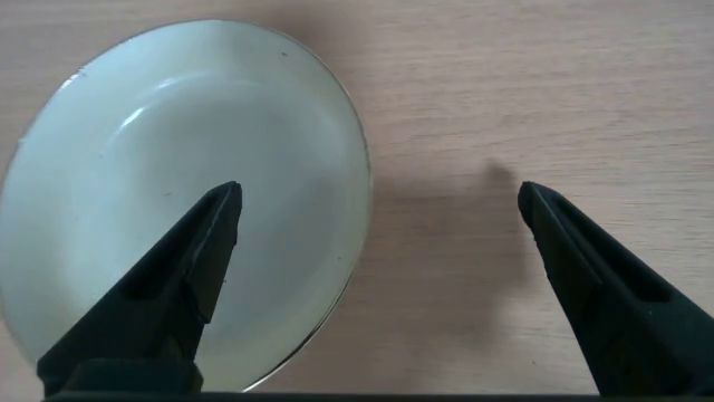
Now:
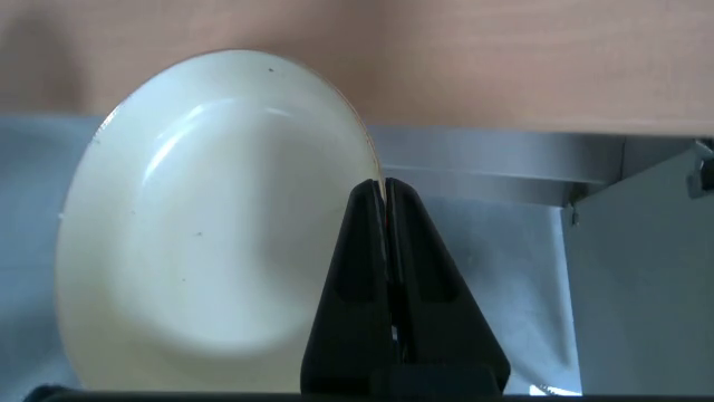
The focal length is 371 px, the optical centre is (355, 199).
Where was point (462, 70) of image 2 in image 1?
[506, 367]
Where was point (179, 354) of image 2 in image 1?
out of view
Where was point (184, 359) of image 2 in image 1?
out of view
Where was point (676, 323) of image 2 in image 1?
out of view
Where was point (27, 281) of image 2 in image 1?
out of view
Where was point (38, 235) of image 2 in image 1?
out of view
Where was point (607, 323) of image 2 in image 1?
out of view
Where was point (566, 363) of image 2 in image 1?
out of view
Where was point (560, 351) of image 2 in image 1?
out of view
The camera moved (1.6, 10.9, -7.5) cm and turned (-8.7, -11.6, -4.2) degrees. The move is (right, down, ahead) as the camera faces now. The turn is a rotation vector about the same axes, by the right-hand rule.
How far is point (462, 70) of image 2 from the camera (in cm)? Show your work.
In image 1: (506, 367)
Lens distortion: small
Corrected for the turn = (506, 367) rotated by (8.7, 11.6, 4.2) degrees = (578, 330)
Disparity in y = 330 - 70 = 260 px
Pixels from centre = 330 - 199 = 131 px
Depth = (focal length × move down - pixels from centre × move ahead) / disparity = (371 × 10.9 - 131 × (-7.5)) / 260 = (4043.9 - (-982.5)) / 260 = 5026.4 / 260 = 19.3 cm
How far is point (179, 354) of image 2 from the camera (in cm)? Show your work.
In image 1: out of view, so can't triangulate
Estimated depth ≈ 15.6 cm
